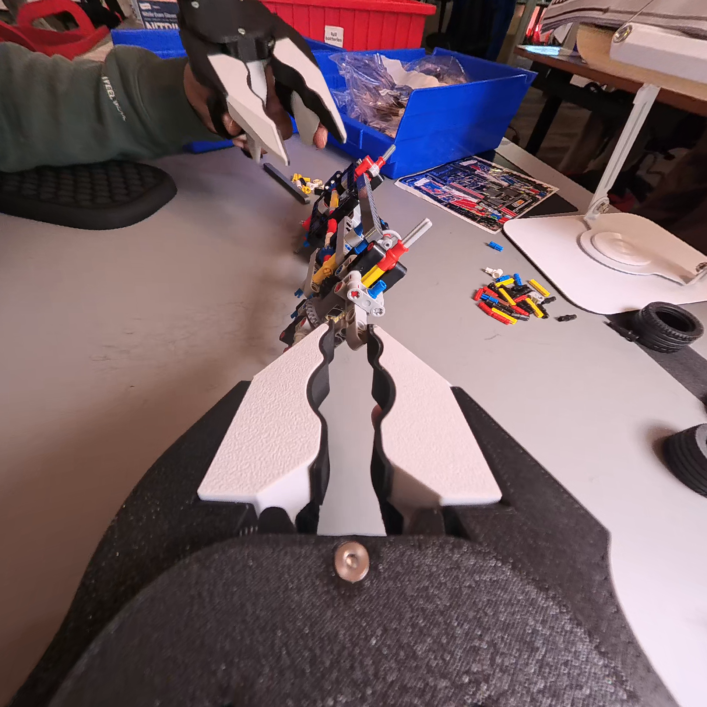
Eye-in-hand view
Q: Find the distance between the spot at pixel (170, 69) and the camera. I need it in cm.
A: around 29.4 centimetres
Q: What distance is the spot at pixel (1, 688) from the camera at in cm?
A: around 11.8 centimetres
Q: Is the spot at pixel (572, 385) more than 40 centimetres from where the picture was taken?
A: no
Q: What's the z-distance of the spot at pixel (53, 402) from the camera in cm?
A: around 19.2 centimetres
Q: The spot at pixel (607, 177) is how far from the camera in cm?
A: around 34.4 centimetres
